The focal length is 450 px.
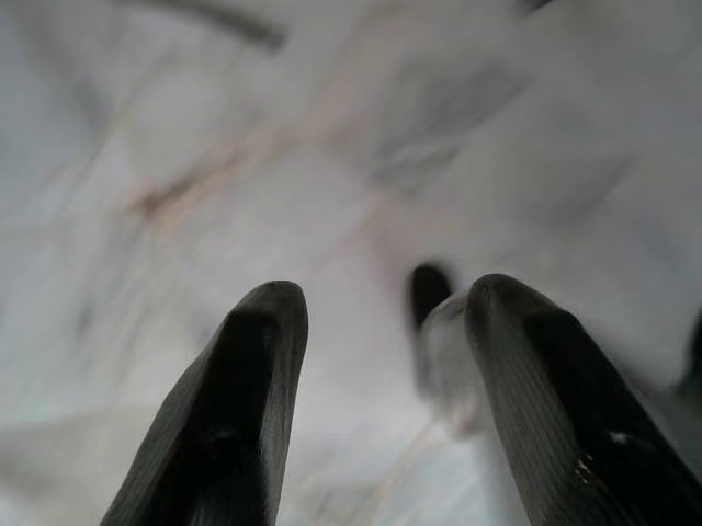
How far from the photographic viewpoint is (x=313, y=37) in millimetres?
707

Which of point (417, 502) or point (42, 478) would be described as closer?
point (417, 502)

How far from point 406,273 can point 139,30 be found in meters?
0.61

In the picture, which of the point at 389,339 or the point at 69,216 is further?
the point at 69,216

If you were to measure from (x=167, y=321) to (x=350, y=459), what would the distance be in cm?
34.8

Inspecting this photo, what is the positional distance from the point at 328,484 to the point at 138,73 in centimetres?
72.1

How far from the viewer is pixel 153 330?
0.70m

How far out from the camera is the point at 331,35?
705 mm

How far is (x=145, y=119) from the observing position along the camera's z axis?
73.8cm

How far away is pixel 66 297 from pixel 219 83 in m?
0.44

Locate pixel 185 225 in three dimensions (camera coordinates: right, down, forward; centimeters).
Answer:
(-26.2, -6.0, 69.8)

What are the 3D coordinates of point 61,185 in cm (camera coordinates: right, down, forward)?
(-49.7, -13.3, 75.9)

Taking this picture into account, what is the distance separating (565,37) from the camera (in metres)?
0.73

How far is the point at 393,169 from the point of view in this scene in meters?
0.65

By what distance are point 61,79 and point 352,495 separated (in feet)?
2.73

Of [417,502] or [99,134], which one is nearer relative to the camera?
[417,502]

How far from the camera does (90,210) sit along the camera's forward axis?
2.438 feet

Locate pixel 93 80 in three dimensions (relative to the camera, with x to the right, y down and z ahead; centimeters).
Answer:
(-44.4, -31.3, 76.0)

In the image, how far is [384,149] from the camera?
65.2cm

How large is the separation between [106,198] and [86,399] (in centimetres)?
33.5

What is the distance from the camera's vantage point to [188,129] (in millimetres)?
719
